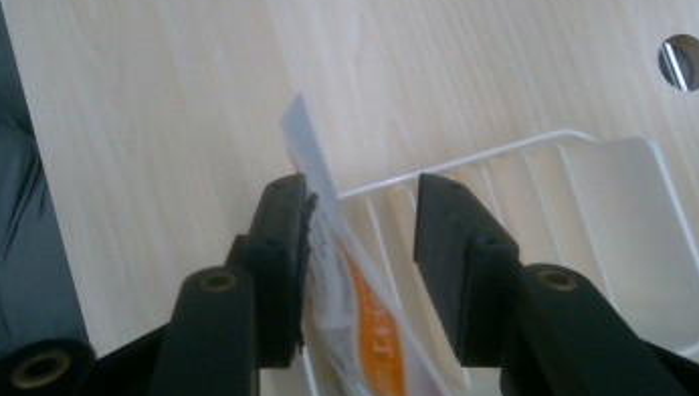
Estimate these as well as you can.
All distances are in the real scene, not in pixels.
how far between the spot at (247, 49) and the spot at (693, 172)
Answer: 36.9cm
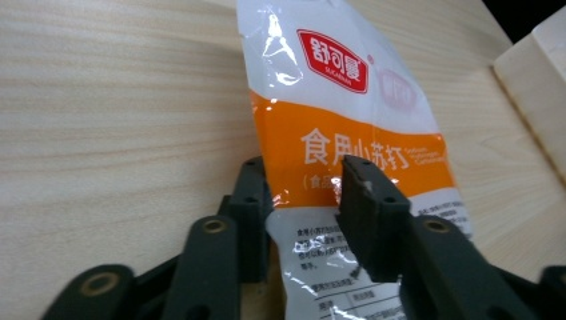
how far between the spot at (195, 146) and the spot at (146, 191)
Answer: 2.6cm
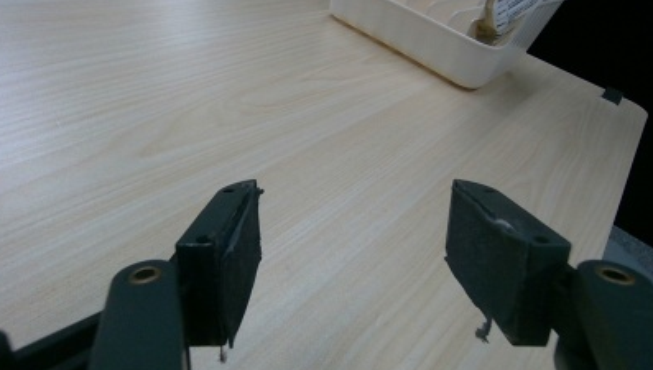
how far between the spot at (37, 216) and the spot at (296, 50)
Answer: 26.2cm
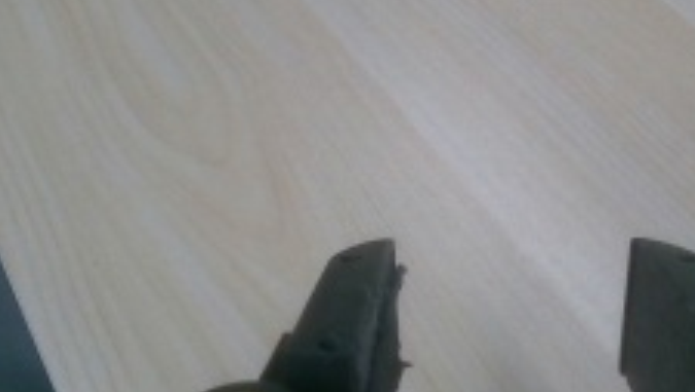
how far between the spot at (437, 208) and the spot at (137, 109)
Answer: 9.7cm
